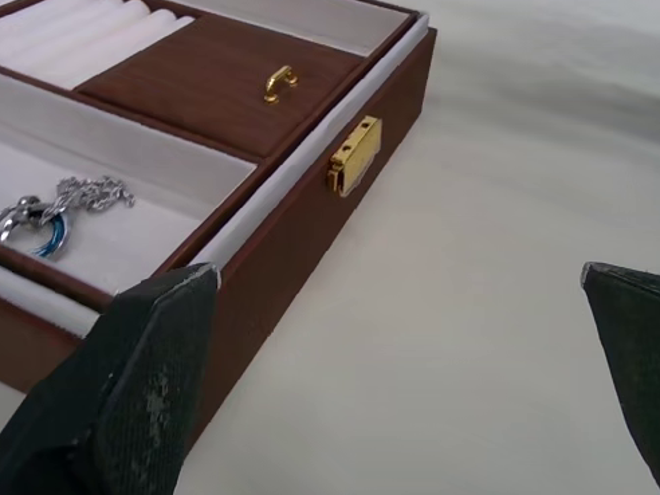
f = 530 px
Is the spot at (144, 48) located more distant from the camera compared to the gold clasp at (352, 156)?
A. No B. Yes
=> B.
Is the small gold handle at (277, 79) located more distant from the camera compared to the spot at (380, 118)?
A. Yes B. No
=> B.
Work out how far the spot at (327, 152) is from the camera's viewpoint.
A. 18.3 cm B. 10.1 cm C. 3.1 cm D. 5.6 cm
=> A.
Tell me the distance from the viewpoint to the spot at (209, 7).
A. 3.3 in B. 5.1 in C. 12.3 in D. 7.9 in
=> C.
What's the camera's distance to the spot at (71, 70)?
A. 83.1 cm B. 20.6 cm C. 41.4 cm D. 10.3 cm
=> B.
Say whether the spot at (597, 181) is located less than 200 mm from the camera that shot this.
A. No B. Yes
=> A.
